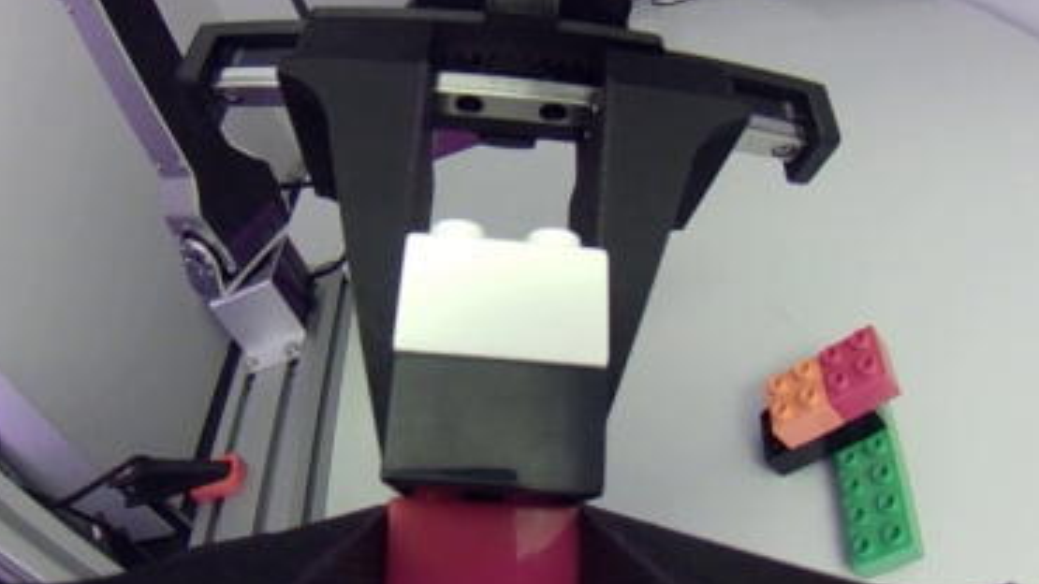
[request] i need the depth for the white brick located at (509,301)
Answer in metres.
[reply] I'd say 0.095 metres.
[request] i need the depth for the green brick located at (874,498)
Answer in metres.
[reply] I'd say 0.252 metres.
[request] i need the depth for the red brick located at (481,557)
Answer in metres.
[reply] I'd say 0.100 metres.
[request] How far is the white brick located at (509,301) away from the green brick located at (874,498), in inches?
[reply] 9.7 inches or so.
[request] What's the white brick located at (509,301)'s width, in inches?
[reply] Somewhere near 0.7 inches.
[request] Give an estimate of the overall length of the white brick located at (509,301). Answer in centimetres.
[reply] Estimated 3.1 centimetres.
